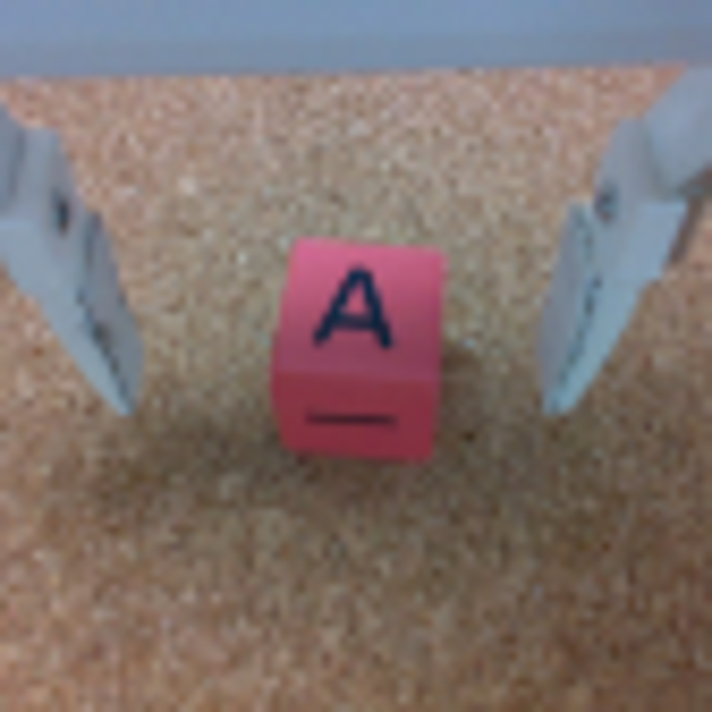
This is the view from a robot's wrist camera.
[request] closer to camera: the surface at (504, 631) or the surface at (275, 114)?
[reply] The surface at (504, 631) is the nearer one.
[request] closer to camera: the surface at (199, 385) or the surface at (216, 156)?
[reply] The surface at (199, 385) sits closer.
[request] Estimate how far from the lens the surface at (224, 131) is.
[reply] Estimated at 10.8 in.
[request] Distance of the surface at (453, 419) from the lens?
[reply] The surface at (453, 419) sits about 8.4 in away.
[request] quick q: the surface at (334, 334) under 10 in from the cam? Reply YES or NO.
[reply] YES
